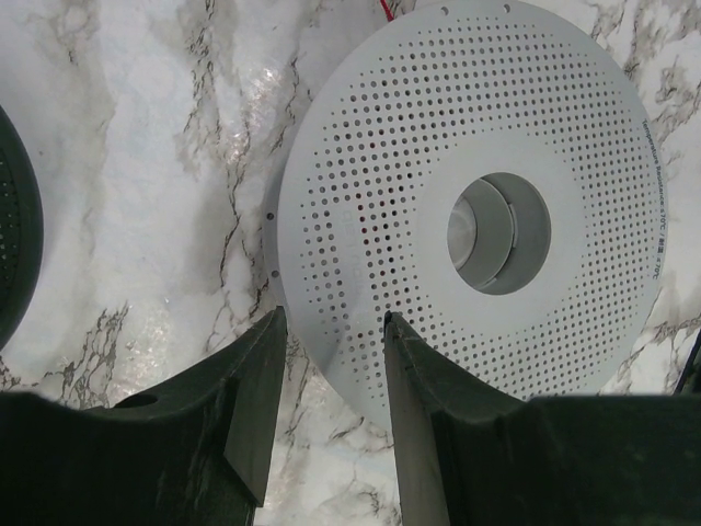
Question: Can you tell me the distance from the gripper's fingers to the dark grey perforated spool located at (20, 205)? Reply in plain English.
Answer: The gap between the jaw tips and the dark grey perforated spool located at (20, 205) is about 6.1 inches.

